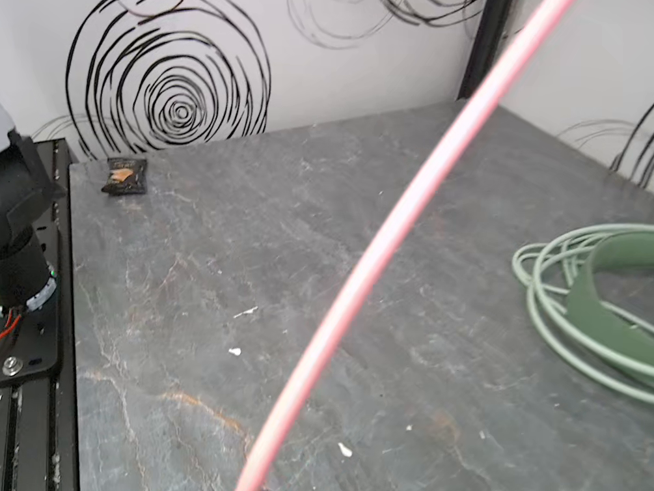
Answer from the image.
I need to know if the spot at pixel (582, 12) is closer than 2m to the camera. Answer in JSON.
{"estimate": true}
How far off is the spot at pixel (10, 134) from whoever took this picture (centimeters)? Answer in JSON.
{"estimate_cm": 28.4}
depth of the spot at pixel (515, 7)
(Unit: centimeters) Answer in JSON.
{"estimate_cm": 83.4}
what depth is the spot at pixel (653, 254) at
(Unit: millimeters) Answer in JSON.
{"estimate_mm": 478}
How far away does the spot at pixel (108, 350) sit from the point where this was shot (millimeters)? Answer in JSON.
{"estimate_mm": 351}
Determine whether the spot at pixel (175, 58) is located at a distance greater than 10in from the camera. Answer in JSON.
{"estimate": true}
